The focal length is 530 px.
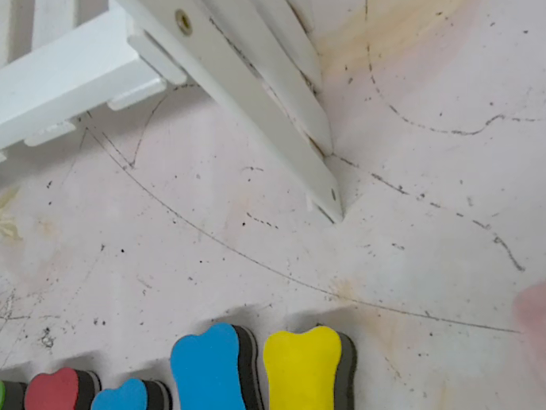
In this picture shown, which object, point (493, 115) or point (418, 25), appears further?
point (418, 25)

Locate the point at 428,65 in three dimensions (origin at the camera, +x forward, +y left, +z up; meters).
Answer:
(0.269, -0.077, 0.063)

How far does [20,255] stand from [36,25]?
0.215 meters

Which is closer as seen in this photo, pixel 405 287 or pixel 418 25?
pixel 405 287

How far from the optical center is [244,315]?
27.1 cm

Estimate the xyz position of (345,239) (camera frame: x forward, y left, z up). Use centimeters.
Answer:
(25.9, -3.6, -1.7)

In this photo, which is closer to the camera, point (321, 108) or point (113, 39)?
point (113, 39)

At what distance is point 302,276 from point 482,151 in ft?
0.326

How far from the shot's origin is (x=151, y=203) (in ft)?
1.063

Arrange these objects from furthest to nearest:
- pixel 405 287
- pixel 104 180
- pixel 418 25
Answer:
pixel 104 180 > pixel 418 25 > pixel 405 287

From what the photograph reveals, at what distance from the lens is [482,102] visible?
25.1 centimetres

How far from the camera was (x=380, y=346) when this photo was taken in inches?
9.23

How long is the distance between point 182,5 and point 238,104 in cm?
3.2

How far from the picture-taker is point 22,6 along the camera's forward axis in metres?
0.200

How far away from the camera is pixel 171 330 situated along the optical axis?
0.289 metres

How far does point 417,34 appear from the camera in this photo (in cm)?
27.8

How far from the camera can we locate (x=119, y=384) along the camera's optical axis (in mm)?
293

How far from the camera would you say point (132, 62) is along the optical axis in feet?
0.485

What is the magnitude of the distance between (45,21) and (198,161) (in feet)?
0.456

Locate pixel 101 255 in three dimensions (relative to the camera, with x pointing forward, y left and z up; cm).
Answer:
(33.0, 10.6, -3.0)

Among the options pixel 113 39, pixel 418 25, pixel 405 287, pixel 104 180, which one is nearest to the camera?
pixel 113 39

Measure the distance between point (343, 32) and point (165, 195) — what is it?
0.133m

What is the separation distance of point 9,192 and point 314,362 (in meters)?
0.274
